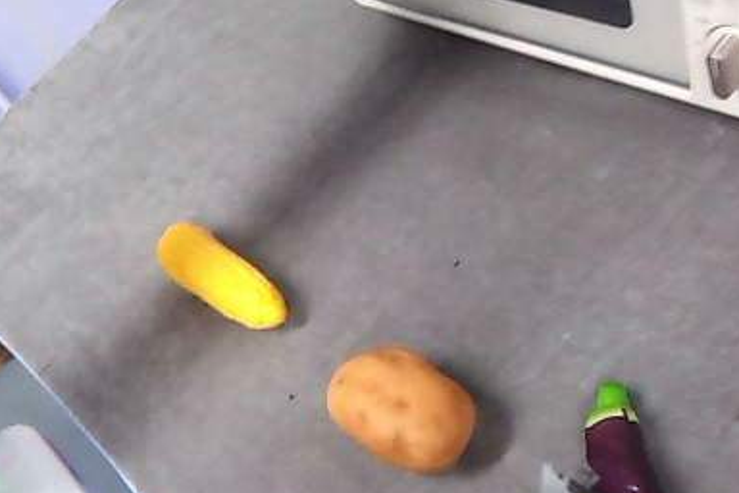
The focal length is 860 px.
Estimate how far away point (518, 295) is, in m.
0.54
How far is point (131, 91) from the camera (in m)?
0.83
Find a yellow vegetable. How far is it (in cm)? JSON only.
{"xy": [222, 274], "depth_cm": 61.1}
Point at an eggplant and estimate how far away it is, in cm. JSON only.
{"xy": [622, 457], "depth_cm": 43.5}
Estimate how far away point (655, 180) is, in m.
0.54
